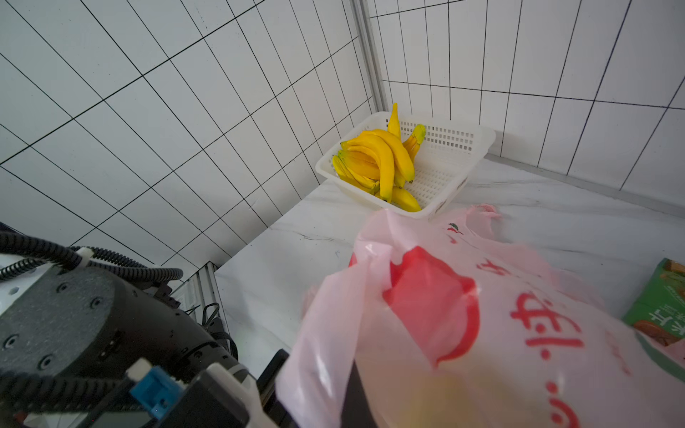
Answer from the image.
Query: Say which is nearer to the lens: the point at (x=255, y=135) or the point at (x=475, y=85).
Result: The point at (x=475, y=85) is nearer the lens.
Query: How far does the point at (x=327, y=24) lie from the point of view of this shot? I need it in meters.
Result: 0.644 m, roughly.
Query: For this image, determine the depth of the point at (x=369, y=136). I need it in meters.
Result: Approximately 0.590 m.
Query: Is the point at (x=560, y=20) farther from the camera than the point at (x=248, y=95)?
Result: No
